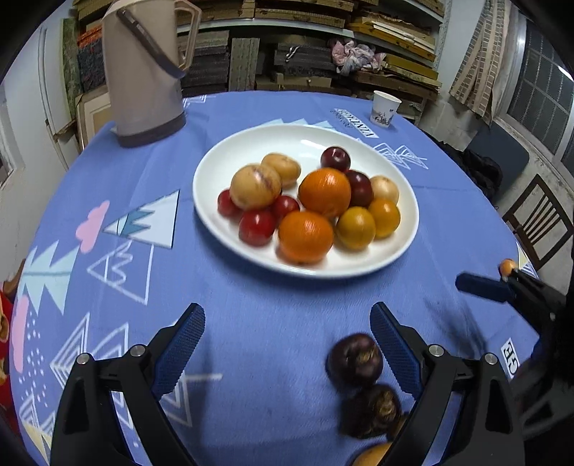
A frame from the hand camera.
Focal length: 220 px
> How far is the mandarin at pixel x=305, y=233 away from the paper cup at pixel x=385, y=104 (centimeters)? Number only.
46.3
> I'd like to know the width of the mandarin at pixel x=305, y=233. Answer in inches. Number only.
1.7
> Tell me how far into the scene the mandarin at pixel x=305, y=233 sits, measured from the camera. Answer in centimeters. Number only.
16.9
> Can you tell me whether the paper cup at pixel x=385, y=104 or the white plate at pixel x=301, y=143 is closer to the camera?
white plate
